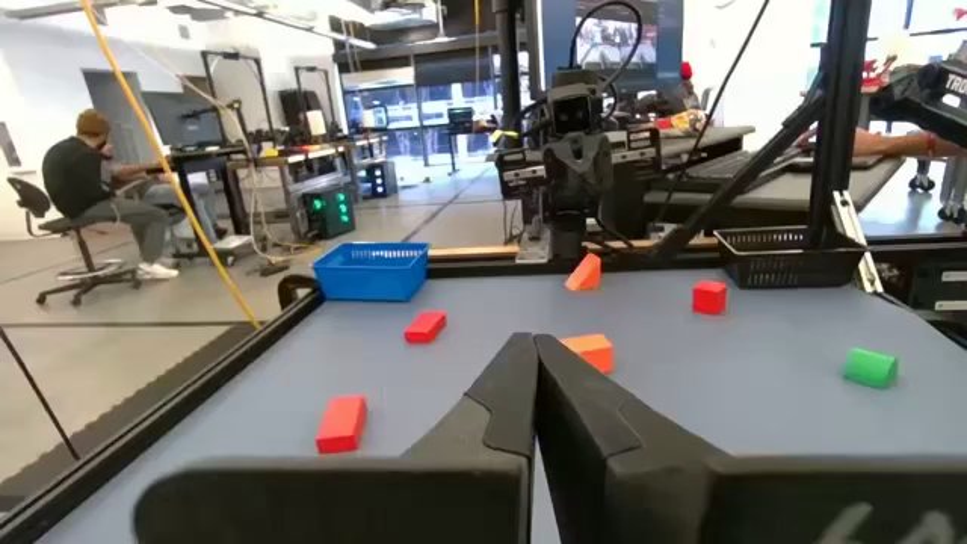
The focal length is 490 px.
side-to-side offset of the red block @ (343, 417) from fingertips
Estimate: 13.1 cm left.

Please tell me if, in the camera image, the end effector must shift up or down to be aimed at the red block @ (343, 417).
Down.

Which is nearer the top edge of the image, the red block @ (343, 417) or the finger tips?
The finger tips are nearer the top of the image than the red block @ (343, 417).

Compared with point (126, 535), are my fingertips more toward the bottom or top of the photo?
The fingertips are nearer the top of the photo than point (126, 535).

